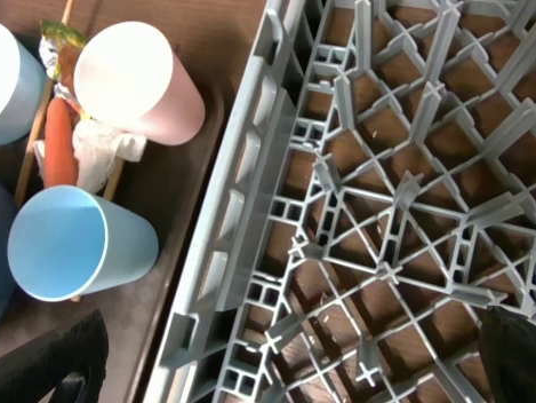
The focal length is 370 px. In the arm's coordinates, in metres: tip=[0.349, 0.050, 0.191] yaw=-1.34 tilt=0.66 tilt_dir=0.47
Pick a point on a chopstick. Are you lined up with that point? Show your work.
Chopstick: pixel (31, 150)
Going straight down, the gripper lands at: (341, 303)
Gap right in the image ~ -0.287 m
Gap up in the image ~ 0.134 m
Image right, in the arm's axes = (cos(yaw), sin(yaw)) = (cos(-1.34), sin(-1.34)) = (0.229, -0.973)
Image up, in the arm's axes = (-sin(yaw), cos(yaw)) = (0.973, 0.229)
Move = gap right * image right + gap up * image up = -0.287 * (0.229, -0.973) + 0.134 * (0.973, 0.229) = (0.065, 0.310) m
Target = tip + move = (0.349, 0.050) + (0.065, 0.310) = (0.414, 0.360) m
Distance to move = sqrt(0.065**2 + 0.310**2) = 0.317 m
Lined up (within 0.02 m)? 0.317 >= 0.02, so no
